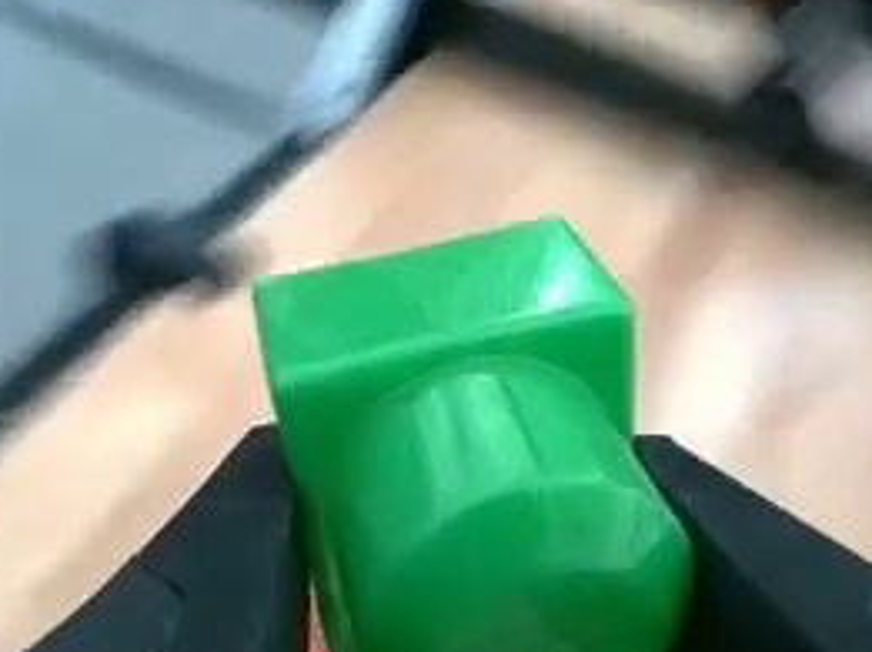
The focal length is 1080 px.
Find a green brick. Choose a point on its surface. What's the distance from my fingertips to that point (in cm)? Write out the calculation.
Where the fingertips would meet: pixel (486, 477), depth ≈ 10.9 cm
Green brick: pixel (479, 526), depth ≈ 7.5 cm
Ahead = object depth - fingertip depth = 7.5 - 10.9 = -3.4 cm
Right of the fingertips ≈ -0.4 cm
Down from the fingertips ≈ -0.2 cm
Distance = √(ahead² + right² + down²) = √((-3.4)² + (-0.4)² + (-0.2)²) = 3.4 cm
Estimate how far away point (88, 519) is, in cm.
32.9
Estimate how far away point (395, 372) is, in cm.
8.7
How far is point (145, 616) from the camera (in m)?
0.068
